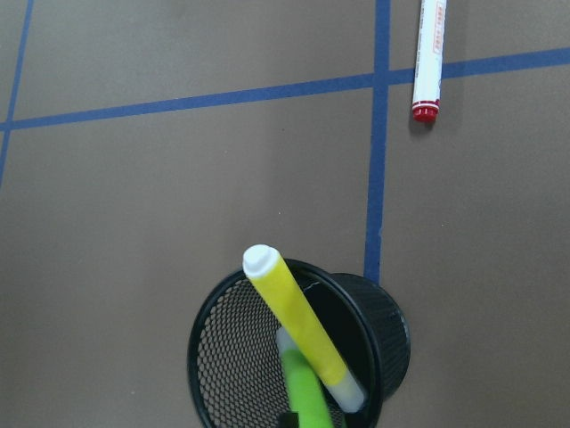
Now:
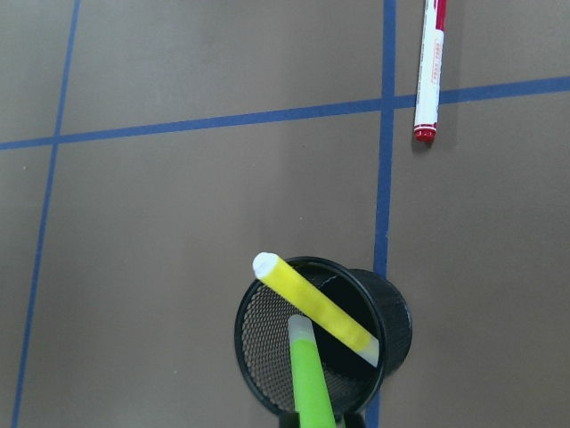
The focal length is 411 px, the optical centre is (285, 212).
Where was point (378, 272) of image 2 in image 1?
[370, 277]
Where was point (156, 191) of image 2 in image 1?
[115, 182]
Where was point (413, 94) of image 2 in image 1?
[411, 68]
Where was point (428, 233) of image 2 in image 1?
[429, 230]
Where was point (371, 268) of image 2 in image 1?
[362, 272]
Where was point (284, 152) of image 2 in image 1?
[261, 137]
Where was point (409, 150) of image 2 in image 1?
[406, 132]
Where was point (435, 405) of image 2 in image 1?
out of view
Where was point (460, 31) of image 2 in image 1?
out of view
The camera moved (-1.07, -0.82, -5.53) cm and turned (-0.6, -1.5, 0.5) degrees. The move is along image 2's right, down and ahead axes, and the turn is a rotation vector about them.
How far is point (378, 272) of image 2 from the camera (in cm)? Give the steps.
Same point in image 1: (370, 277)
Lens distortion: small
Without the rotation = (370, 277) rotated by (0.6, 1.5, -0.5) degrees = (382, 272)
Parallax in x = 382 − 378 = 4 px, too small to triangulate
Estimated depth ≈ 33.7 cm
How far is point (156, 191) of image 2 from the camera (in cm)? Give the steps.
Same point in image 1: (115, 182)
Lens distortion: small
Without the rotation = (115, 182) rotated by (0.6, 1.5, -0.5) degrees = (127, 179)
Parallax in x = 127 − 156 = -29 px
Pixels from centre = 127 − 285 = -158 px
Depth = (focal length × move right − pixels from centre × move ahead) / parallax = (411 × (-1.07) − (-158) × (-5.53)) / (-29) = (-439.77 − 873.74) / (-29) = -1313.51 / (-29) = 45.3 cm
